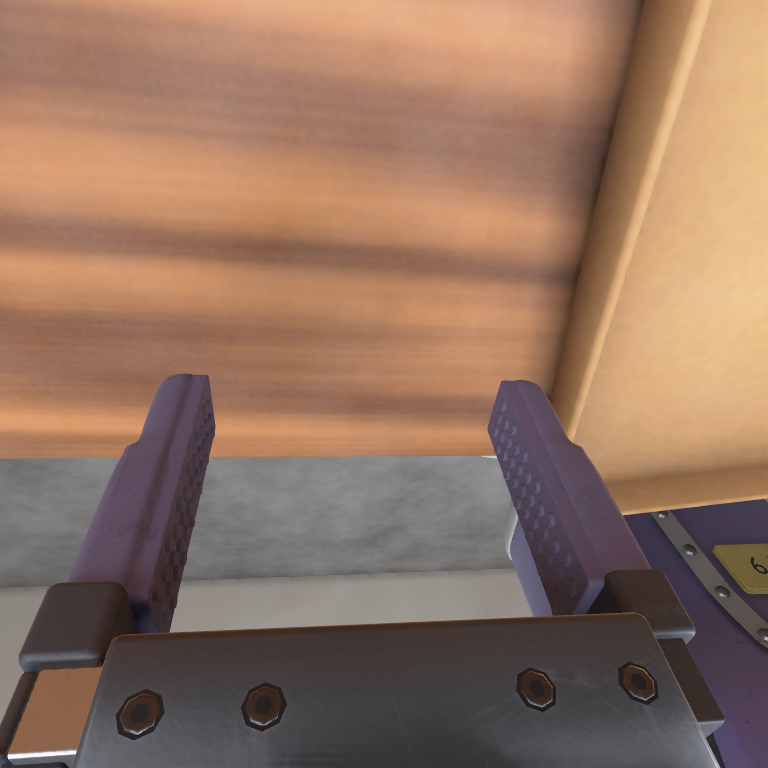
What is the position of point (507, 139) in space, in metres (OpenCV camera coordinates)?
(0.033, -0.065, 0.140)

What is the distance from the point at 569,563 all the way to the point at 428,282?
10.3 centimetres

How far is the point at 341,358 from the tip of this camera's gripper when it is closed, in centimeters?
6.5

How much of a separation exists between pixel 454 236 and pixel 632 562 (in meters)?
0.105

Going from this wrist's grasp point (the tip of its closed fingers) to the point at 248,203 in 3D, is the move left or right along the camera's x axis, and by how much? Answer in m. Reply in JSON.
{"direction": "left", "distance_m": 0.031}

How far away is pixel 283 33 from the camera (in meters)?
0.118

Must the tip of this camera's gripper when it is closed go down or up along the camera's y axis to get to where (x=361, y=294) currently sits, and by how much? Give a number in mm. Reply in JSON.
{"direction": "up", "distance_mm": 34}

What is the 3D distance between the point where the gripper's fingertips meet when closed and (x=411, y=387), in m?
0.080

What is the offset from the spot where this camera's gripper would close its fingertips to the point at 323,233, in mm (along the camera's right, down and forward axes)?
(-11, -49, 25)

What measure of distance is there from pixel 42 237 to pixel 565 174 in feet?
0.486

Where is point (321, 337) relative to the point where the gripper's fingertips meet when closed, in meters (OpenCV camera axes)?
(-0.015, -0.021, 0.055)

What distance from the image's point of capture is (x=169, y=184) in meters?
0.141

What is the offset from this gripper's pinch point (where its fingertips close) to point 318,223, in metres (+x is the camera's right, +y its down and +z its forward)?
(-0.013, -0.051, 0.023)

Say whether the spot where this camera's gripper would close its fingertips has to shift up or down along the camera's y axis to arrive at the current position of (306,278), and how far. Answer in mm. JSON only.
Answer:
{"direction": "up", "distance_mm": 38}

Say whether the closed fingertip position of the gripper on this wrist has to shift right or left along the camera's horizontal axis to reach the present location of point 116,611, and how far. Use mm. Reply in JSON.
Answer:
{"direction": "left", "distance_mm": 31}

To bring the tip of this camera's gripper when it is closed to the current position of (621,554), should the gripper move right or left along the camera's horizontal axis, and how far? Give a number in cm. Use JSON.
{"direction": "right", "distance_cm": 4.7}

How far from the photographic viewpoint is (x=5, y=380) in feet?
0.612

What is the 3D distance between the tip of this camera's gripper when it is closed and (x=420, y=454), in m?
0.118

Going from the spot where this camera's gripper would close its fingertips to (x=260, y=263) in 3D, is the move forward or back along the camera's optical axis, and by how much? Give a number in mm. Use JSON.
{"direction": "forward", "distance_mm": 31}

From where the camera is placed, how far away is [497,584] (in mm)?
2267
